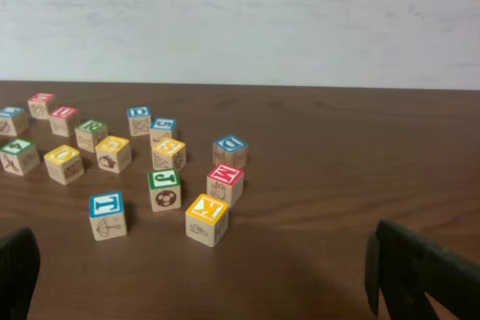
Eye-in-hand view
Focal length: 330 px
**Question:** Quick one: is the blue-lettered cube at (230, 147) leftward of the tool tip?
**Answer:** No.

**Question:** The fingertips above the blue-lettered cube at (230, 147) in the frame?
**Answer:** No.

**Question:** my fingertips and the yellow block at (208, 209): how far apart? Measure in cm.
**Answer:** 20.5 cm.

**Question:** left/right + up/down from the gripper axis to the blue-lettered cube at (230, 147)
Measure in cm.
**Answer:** 3.4 cm to the right, 9.9 cm down.

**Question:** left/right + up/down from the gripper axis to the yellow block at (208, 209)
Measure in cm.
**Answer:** 0.7 cm to the right, 11.2 cm down.

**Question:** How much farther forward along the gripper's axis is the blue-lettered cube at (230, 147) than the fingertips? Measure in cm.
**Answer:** 27.0 cm.

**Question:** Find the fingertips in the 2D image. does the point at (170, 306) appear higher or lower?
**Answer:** Lower.

